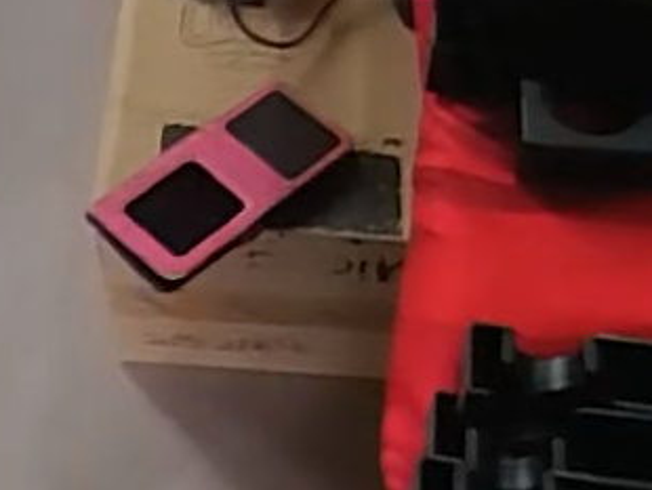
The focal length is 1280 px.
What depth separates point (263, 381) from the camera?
0.982m

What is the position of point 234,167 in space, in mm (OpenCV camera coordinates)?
(-60, -51, 828)

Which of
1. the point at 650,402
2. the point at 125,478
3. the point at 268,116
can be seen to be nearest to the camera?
the point at 650,402

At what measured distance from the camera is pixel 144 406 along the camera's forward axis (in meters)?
0.971

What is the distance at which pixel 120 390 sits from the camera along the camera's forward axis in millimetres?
974

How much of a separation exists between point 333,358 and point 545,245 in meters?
0.521

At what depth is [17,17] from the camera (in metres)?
1.445

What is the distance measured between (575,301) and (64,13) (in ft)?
3.579

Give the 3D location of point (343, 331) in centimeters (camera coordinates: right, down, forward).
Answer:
(1.3, 6.3, 93.8)

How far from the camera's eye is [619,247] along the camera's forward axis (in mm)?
448

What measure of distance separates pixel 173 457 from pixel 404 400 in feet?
1.776

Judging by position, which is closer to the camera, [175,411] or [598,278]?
[598,278]

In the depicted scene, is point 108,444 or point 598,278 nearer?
point 598,278

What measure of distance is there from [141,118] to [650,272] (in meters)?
0.488

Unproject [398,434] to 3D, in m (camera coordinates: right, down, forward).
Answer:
(0.024, 0.063, 0.433)

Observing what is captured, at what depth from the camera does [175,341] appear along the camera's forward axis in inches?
37.33

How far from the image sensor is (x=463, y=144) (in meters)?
0.472

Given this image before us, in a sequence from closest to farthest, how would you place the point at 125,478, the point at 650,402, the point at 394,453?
the point at 650,402 → the point at 394,453 → the point at 125,478

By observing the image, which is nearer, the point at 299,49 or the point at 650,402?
the point at 650,402

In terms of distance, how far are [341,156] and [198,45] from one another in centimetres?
14.4

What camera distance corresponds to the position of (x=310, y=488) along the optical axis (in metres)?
0.938

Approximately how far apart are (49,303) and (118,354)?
150 mm

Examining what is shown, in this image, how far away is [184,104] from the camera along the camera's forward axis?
2.892ft
